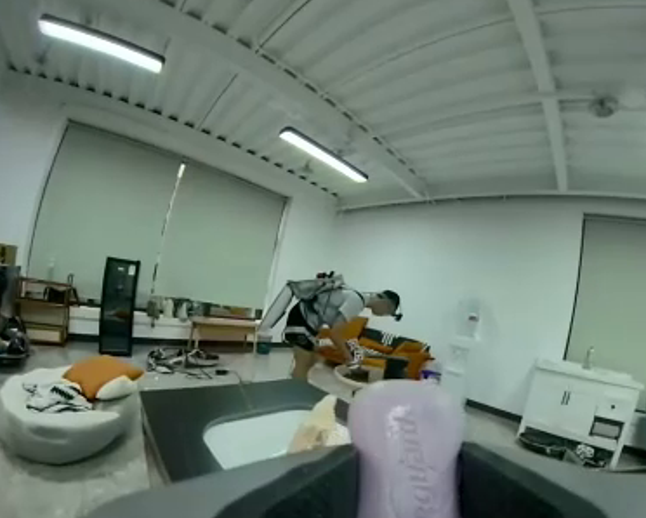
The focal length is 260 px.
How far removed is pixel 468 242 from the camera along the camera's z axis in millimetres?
2976

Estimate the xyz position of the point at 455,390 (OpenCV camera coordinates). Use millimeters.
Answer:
(1397, 1414, 2337)

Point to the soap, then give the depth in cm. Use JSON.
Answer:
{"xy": [405, 487], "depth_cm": 6.5}

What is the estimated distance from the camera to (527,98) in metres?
1.503

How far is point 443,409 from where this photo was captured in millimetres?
78

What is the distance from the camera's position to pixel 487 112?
75.01 inches

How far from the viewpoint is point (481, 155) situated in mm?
2495

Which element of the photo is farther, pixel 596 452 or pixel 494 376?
pixel 494 376

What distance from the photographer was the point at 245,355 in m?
3.446

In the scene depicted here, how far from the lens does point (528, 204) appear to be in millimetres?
2512

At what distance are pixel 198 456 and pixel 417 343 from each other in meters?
3.075

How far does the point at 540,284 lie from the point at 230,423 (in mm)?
3038

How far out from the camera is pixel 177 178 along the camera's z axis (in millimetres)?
3594

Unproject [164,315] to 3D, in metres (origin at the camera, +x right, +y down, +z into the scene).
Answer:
(-2.067, 0.626, 3.301)

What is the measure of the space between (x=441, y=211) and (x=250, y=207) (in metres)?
2.801

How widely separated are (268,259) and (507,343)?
3.640m

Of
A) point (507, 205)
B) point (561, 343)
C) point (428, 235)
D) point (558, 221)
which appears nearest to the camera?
point (561, 343)

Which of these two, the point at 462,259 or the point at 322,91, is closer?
the point at 322,91
